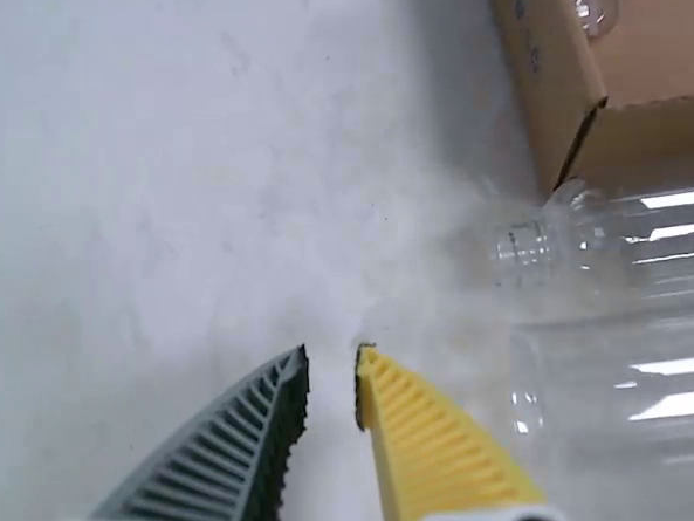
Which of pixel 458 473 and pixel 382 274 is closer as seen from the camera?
pixel 458 473

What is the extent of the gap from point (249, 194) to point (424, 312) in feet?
0.254

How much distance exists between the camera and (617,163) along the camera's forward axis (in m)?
0.166

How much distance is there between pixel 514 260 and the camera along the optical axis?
175 mm

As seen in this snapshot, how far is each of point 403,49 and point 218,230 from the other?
105 mm

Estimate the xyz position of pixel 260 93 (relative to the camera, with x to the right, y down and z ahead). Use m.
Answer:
(-0.035, -0.068, 0.214)

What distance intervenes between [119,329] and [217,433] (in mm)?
99

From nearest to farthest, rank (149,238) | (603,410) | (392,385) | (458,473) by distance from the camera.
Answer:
(458,473)
(392,385)
(603,410)
(149,238)

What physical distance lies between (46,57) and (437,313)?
8.05 inches

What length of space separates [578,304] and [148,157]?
165 mm

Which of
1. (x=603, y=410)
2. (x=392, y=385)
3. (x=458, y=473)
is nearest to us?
(x=458, y=473)

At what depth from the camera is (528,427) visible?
15.5 centimetres

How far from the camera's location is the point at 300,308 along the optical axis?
176mm

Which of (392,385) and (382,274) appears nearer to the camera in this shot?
(392,385)

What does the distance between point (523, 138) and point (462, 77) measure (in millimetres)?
36

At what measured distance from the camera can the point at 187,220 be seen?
194 mm

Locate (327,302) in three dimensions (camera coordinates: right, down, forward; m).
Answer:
(-0.007, 0.014, 0.176)

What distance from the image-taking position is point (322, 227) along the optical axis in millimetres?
187

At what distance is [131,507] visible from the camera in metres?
0.078

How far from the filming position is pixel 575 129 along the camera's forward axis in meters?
0.147

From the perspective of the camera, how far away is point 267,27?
0.745 ft

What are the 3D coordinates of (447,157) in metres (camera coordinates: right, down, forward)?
(0.037, -0.038, 0.193)

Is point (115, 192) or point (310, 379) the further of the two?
point (115, 192)
